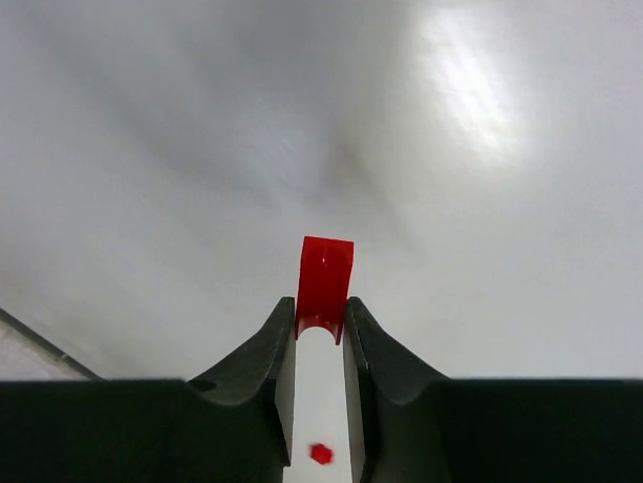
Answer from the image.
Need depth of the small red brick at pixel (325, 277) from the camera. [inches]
Maybe 5.2 in.
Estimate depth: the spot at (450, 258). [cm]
Estimated at 19.2 cm.
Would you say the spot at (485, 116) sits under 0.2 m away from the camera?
yes
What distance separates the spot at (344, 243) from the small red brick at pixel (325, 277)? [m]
Around 0.013 m, point to point.
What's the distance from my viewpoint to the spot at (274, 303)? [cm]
22.1 cm, roughly.
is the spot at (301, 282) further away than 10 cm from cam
yes
